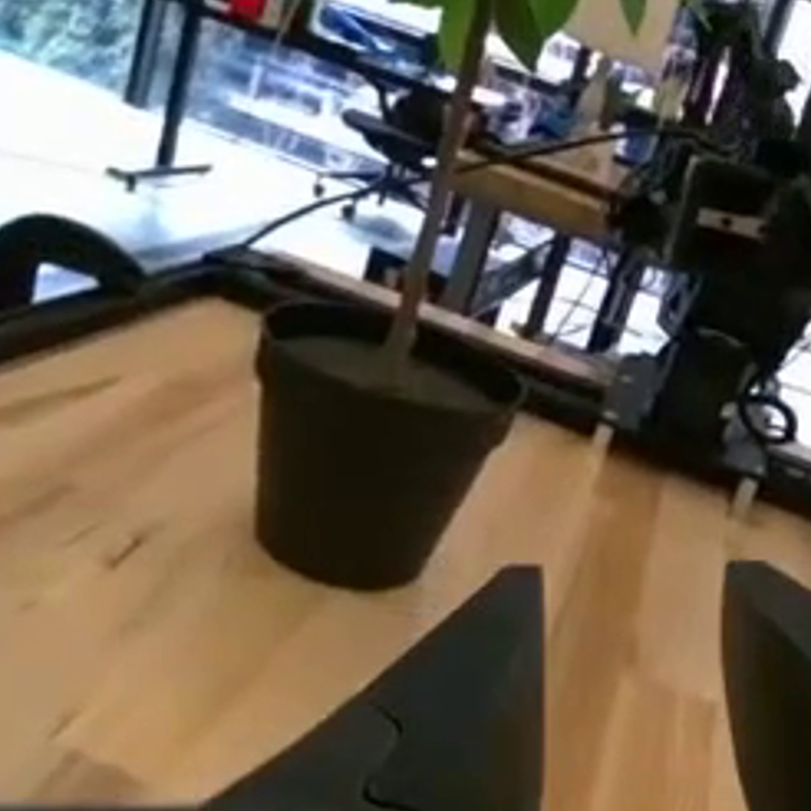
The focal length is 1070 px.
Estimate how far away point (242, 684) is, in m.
0.389
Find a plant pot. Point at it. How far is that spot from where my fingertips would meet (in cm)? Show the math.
Where the fingertips would meet: at (647, 612), depth ≈ 11.0 cm
Plant pot: at (377, 450), depth ≈ 43.8 cm
Ahead = object depth − fingertip depth = 43.8 − 11.0 = 32.8 cm
Right of the fingertips ≈ -8.0 cm
Down from the fingertips ≈ -0.9 cm
Distance = √(ahead² + right² + down²) = √(32.8² + (-8.0)² + (-0.9)²) = 33.8 cm
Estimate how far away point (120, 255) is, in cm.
68.3
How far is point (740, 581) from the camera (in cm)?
10.2
